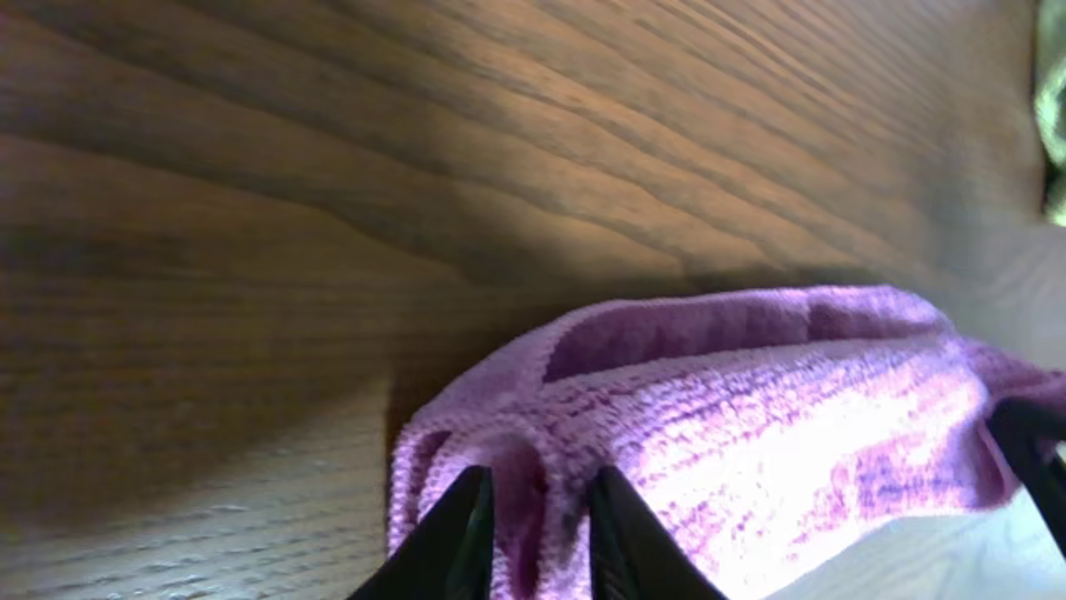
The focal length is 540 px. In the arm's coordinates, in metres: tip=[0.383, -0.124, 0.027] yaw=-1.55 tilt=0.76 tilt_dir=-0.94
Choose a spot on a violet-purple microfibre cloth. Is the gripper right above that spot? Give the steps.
Violet-purple microfibre cloth: pixel (783, 407)
Spot straight below the gripper: (531, 492)
Gap right in the image ≈ 0.078 m
Gap up in the image ≈ 0.005 m
Image right, in the arm's axes = (cos(yaw), sin(yaw)) = (cos(-1.55), sin(-1.55)) = (0.021, -1.000)
Image up, in the arm's axes = (-sin(yaw), cos(yaw)) = (1.000, 0.021)
Move = gap right · image right + gap up · image up = 0.078 · (0.021, -1.000) + 0.005 · (1.000, 0.021) = (0.007, -0.078) m
Target = tip + move = (0.383, -0.124) + (0.007, -0.078) = (0.390, -0.202) m
Length of the move = √(0.007² + (-0.078)²) = 0.078 m
Lined up (within 0.02 m)? 0.078 ≥ 0.02, so no
